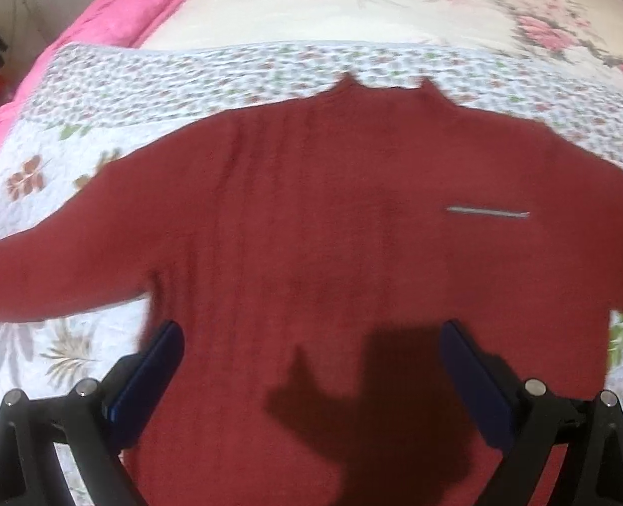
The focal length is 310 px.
Operator: i need the depth for the spot at pixel 394,367
Robot: about 234 millimetres
Operator: Give the pixel coordinates of the thin pale strip.
Robot: 487,211
Operator: The spot at pixel 490,373 or the spot at pixel 59,312, farther from camera?
Robot: the spot at pixel 59,312
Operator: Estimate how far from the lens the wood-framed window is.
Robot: not in view
